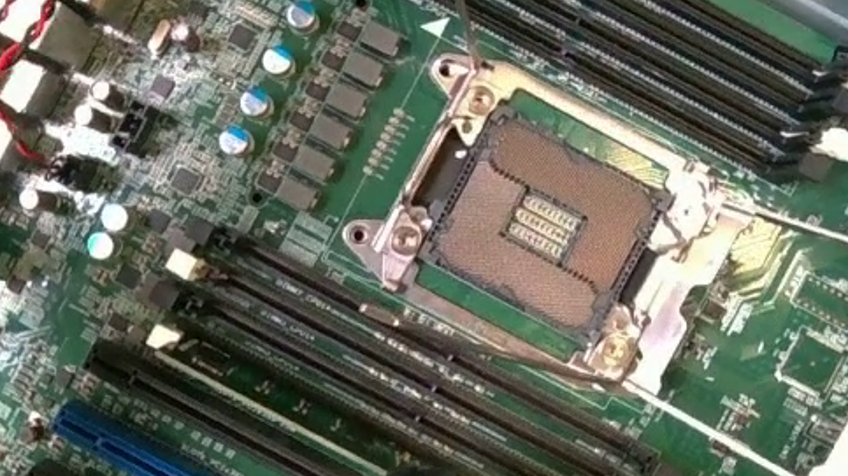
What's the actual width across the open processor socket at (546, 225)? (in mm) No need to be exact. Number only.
59
